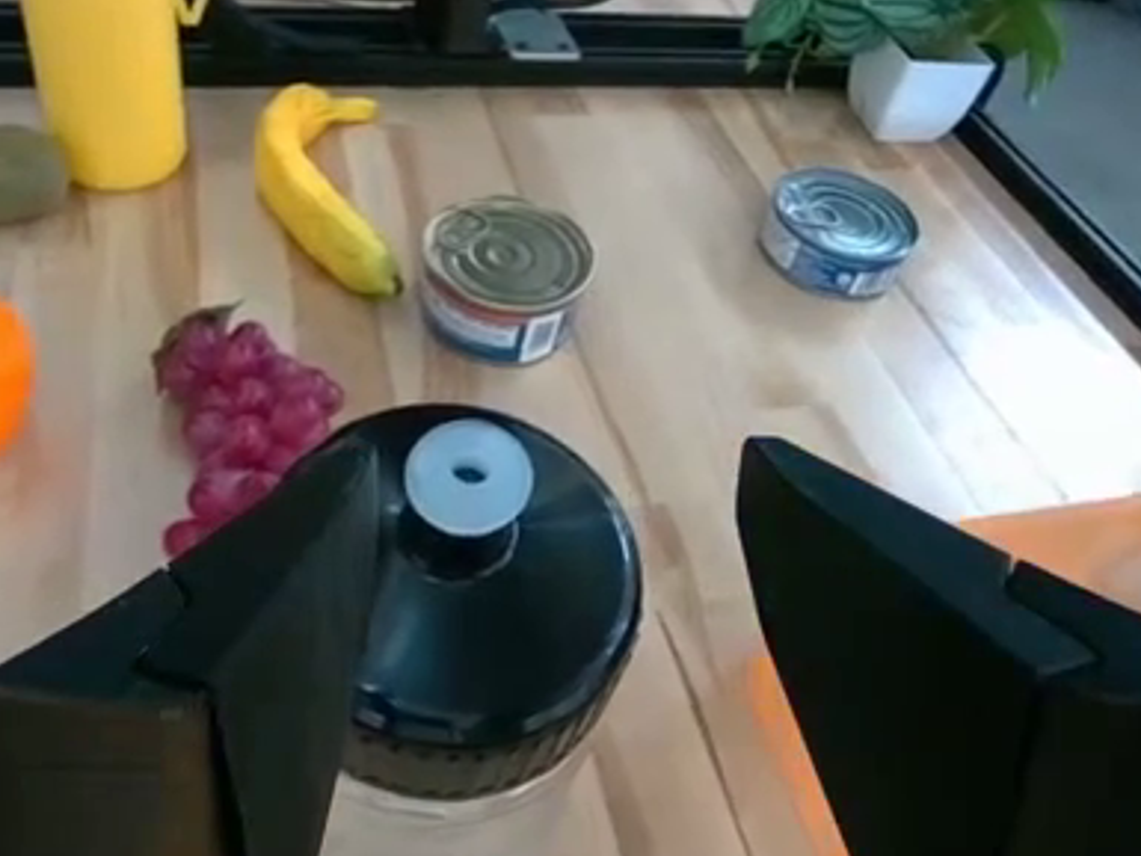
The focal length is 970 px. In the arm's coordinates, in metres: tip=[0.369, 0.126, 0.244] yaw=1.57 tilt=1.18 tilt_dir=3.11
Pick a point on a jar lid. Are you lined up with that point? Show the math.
Jar lid: pixel (508, 605)
Going straight down, the gripper lands at: (532, 695)
Offset right in the picture: about -0.004 m
Offset up in the picture: about 0.012 m
Picture right, in the arm's axes = (cos(yaw), sin(yaw)) = (cos(1.57), sin(1.57)) = (0.001, 1.000)
Picture up, in the arm's axes = (-sin(yaw), cos(yaw)) = (-1.000, 0.001)
Move = offset right * picture right + offset up * picture up = -0.004 * (0.001, 1.000) + 0.012 * (-1.000, 0.001) = (-0.012, -0.004) m
Goal = tip + move = (0.369, 0.126) + (-0.012, -0.004) = (0.357, 0.122) m
Length of the move = sqrt((-0.012)^2 + (-0.004)^2) = 0.013 m
Lined up (within 0.02 m)? 0.013 < 0.02, so yes
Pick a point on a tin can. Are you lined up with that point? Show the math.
Tin can: pixel (508, 250)
Going straight down, the gripper lands at: (532, 695)
Offset right in the picture: about 0.016 m (measured parallel to the ground, though from here the point appears left of the landing spot)
Offset up in the picture: about 0.307 m
Picture right, in the arm's axes = (cos(yaw), sin(yaw)) = (cos(1.57), sin(1.57)) = (0.001, 1.000)
Picture up, in the arm's axes = (-sin(yaw), cos(yaw)) = (-1.000, 0.001)
Move = offset right * picture right + offset up * picture up = 0.016 * (0.001, 1.000) + 0.307 * (-1.000, 0.001) = (-0.307, 0.016) m
Goal = tip + move = (0.369, 0.126) + (-0.307, 0.016) = (0.062, 0.142) m
Length of the move = sqrt((-0.307)^2 + 0.016^2) = 0.307 m
Lined up (within 0.02 m)? 0.307 >= 0.02, so no
